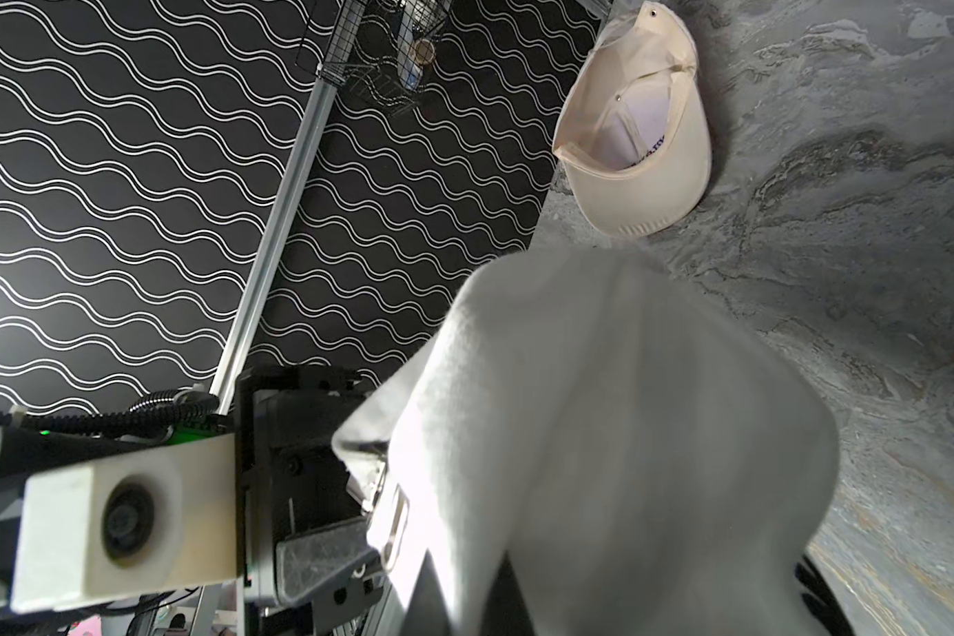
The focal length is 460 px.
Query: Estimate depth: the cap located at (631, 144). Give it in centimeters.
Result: 67.3 centimeters
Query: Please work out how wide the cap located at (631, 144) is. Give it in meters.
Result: 0.192 meters
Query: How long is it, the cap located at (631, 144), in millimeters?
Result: 286 millimeters
